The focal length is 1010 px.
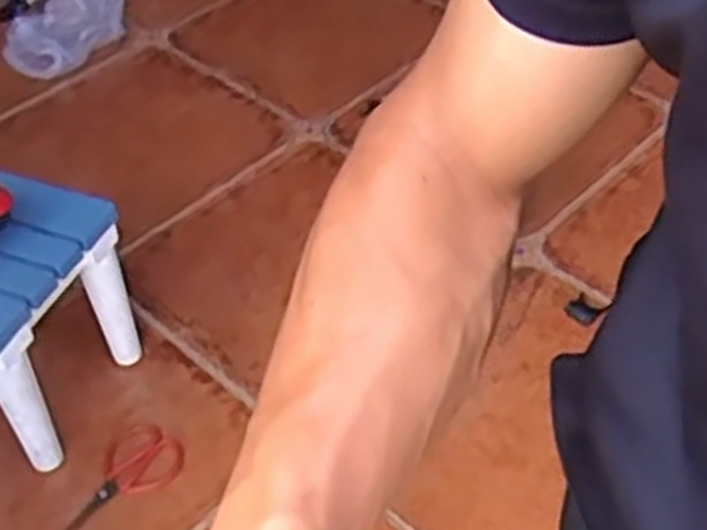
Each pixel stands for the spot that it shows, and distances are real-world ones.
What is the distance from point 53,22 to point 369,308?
70.63 inches

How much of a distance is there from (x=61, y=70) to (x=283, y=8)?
47.9 cm

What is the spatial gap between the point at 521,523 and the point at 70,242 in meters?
0.651

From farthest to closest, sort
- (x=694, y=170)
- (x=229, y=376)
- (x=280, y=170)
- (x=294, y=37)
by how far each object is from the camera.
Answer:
(x=294, y=37)
(x=280, y=170)
(x=229, y=376)
(x=694, y=170)

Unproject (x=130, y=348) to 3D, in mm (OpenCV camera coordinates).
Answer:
(-319, 119, 1461)

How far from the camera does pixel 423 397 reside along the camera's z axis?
1.275ft

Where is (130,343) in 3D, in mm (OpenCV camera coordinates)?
(-317, 111, 1452)

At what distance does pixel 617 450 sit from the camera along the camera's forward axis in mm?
463

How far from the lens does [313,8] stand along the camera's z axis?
6.869 feet

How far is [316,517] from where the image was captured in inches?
13.96

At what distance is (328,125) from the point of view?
180.0 cm

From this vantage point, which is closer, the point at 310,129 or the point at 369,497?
the point at 369,497

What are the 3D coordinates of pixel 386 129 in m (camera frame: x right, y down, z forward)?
(0.013, -0.055, 0.409)

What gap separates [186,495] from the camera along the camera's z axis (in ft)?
4.306

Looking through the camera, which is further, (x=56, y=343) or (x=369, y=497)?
(x=56, y=343)

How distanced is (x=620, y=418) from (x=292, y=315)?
0.167 m

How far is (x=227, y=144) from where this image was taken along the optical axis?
1791 mm

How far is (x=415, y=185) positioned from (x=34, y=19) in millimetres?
1787

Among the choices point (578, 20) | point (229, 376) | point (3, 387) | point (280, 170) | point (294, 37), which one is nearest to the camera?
point (578, 20)

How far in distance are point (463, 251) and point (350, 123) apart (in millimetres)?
1459

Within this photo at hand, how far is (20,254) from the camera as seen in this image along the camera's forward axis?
1226mm

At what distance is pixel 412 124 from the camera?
15.83 inches

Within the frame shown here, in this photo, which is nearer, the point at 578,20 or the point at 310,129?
the point at 578,20
